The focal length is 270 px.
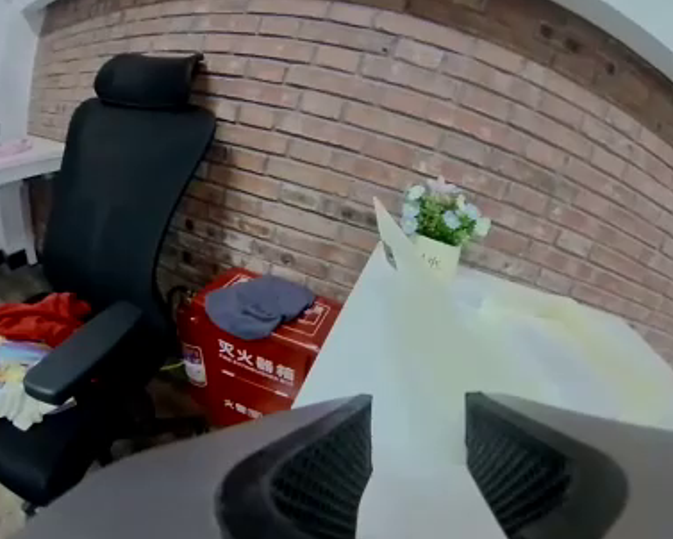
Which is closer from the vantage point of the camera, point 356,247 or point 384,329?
point 384,329

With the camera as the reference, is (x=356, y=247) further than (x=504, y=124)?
Yes

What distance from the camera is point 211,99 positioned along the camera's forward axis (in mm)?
681

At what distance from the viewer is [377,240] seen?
691mm

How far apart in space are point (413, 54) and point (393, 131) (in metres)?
0.189

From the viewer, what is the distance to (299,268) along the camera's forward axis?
790 millimetres

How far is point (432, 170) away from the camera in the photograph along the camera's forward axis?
1.917 ft

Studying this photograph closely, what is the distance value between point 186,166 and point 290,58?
1.181ft

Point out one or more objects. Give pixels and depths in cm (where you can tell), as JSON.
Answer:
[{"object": "red box", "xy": [254, 339], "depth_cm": 65.1}, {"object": "black office chair", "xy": [100, 291]}]

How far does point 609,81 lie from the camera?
0.350 metres

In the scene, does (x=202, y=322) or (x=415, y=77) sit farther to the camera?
(x=202, y=322)

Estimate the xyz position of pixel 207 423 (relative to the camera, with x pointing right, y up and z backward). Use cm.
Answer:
(-47.5, -53.3, -88.3)

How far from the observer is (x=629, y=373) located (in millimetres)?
311

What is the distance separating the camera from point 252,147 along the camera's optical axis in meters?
0.698

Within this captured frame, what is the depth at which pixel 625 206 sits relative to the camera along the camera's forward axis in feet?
1.443

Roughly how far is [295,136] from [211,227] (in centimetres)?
38.5

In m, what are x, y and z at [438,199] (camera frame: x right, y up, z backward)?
(0.187, 0.135, -0.471)

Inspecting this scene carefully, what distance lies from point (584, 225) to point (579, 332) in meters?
0.292
